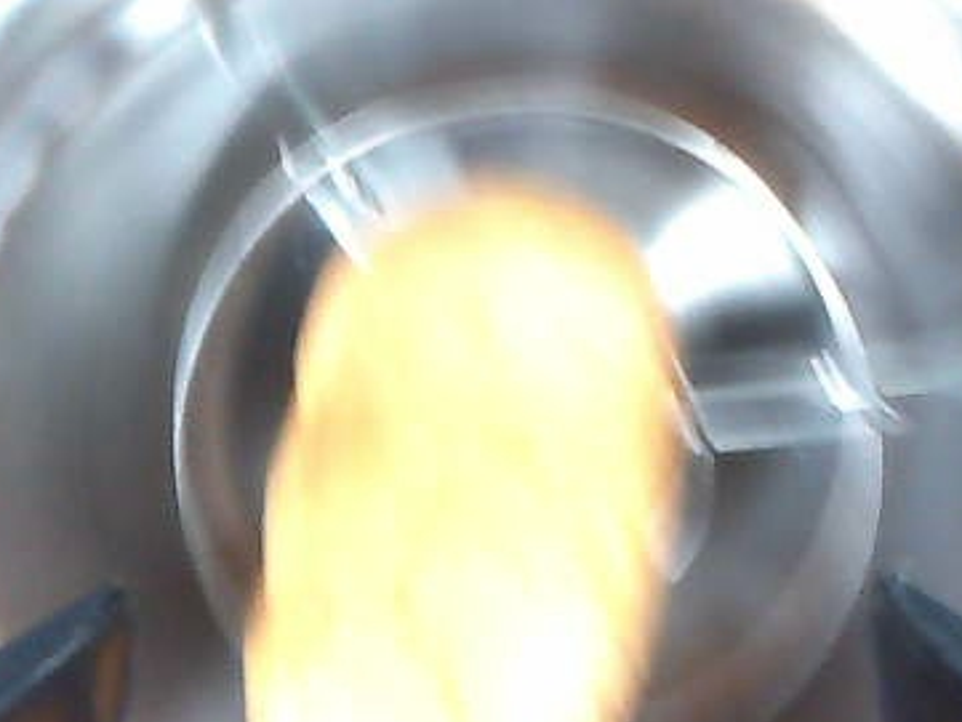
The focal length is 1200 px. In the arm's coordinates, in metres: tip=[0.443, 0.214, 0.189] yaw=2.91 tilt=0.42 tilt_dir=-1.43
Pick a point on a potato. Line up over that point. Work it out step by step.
Potato: pixel (465, 555)
Going straight down, the gripper lands at: (538, 582)
Gap right in the picture ≈ -0.009 m
Gap up in the picture ≈ 0.002 m
Picture right, in the arm's axes = (cos(yaw), sin(yaw)) = (cos(2.91), sin(2.91)) = (-0.973, 0.230)
Picture up, in the arm's axes = (-sin(yaw), cos(yaw)) = (-0.230, -0.973)
Move = gap right · picture right + gap up · picture up = -0.009 · (-0.973, 0.230) + 0.002 · (-0.230, -0.973) = (0.008, -0.004) m
Target = tip + move = (0.443, 0.214) + (0.008, -0.004) = (0.451, 0.210) m
Length of the move = √(0.008² + (-0.004)²) = 0.009 m
Lined up before the move (within 0.02 m)? 0.009 < 0.02, so yes
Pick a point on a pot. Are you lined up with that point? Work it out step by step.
Pot: pixel (27, 368)
Going straight down, the gripper lands at: (538, 582)
Gap right in the picture ≈ -0.070 m
Gap up in the picture ≈ 0.024 m
Picture right, in the arm's axes = (cos(yaw), sin(yaw)) = (cos(2.91), sin(2.91)) = (-0.973, 0.230)
Picture up, in the arm's axes = (-sin(yaw), cos(yaw)) = (-0.230, -0.973)
Move = gap right · picture right + gap up · picture up = -0.070 · (-0.973, 0.230) + 0.024 · (-0.230, -0.973) = (0.063, -0.039) m
Target = tip + move = (0.443, 0.214) + (0.063, -0.039) = (0.506, 0.175) m
Length of the move = √(0.063² + (-0.039)²) = 0.074 m
Lined up (within 0.02 m)? 0.074 ≥ 0.02, so no
